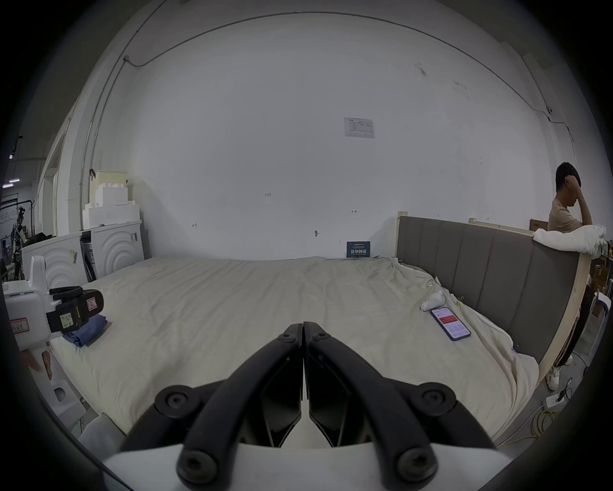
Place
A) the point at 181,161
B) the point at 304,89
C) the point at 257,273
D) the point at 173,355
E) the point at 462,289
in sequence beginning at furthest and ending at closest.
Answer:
the point at 181,161, the point at 304,89, the point at 257,273, the point at 462,289, the point at 173,355

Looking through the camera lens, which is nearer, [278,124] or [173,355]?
[173,355]

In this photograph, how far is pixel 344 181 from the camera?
120.3cm

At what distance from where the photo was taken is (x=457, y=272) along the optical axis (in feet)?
1.77

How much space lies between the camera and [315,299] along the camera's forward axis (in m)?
0.67

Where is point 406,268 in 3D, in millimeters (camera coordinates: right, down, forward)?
(537, 120, 882)

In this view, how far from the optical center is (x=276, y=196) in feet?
4.06

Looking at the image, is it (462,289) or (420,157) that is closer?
(462,289)

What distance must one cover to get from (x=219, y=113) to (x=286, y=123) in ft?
1.93

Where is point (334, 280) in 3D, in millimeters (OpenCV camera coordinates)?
(132, 165, 846)

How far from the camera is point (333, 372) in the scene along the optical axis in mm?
64

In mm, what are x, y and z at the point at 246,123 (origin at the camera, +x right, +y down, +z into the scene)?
(-456, -930, 1131)

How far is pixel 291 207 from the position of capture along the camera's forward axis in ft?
4.10

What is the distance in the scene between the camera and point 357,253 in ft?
4.24

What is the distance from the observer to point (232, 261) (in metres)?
1.20

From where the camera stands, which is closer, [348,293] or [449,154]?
[348,293]

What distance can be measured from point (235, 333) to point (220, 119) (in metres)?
1.51

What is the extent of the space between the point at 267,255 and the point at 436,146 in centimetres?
163.8

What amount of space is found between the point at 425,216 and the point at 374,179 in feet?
1.67

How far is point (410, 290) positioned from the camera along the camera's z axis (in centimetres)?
66.9

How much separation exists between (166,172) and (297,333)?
1807 mm

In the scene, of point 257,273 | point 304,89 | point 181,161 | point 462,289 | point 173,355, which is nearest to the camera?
point 173,355

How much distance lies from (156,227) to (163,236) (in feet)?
0.40
